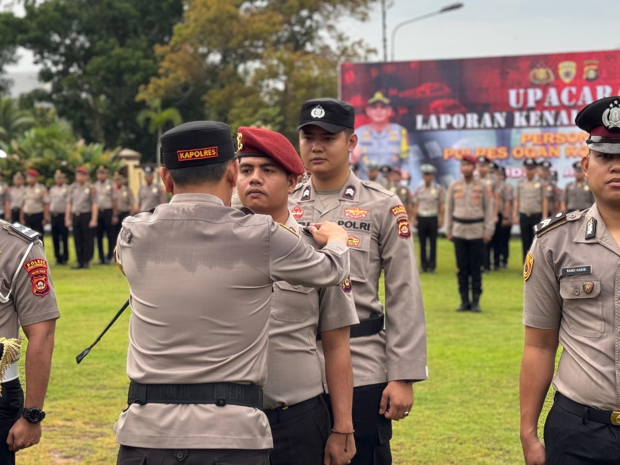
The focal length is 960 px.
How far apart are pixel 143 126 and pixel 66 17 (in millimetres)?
6375

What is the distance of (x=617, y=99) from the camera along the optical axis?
3.19m

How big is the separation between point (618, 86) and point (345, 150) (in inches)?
790

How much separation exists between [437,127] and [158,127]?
58.9ft

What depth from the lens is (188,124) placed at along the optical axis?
2.93 meters

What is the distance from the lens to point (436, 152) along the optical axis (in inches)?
937

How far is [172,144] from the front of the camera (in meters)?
2.88

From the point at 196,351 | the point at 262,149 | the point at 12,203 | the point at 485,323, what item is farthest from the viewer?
the point at 12,203

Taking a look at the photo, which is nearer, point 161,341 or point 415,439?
point 161,341

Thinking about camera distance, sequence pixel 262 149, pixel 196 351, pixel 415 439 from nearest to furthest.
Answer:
pixel 196 351
pixel 262 149
pixel 415 439

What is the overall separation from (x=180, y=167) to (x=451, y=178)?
21.3 m

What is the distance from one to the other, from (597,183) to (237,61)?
35802mm

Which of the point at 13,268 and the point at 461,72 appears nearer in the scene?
the point at 13,268

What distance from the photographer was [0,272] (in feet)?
12.1

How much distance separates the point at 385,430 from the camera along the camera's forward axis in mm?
4009

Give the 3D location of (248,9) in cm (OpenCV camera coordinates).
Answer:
(-229, -828, 3556)

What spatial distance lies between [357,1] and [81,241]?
1829 centimetres

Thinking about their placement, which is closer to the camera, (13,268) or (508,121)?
(13,268)

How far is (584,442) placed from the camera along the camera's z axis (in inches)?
122

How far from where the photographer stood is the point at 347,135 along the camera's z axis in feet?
13.8

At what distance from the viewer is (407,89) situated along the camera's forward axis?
23829mm

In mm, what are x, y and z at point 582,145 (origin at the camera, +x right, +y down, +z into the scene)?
(6663, -2124, 23884)

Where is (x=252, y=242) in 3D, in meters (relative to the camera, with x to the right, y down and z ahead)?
(-0.17, 0.03, 2.76)
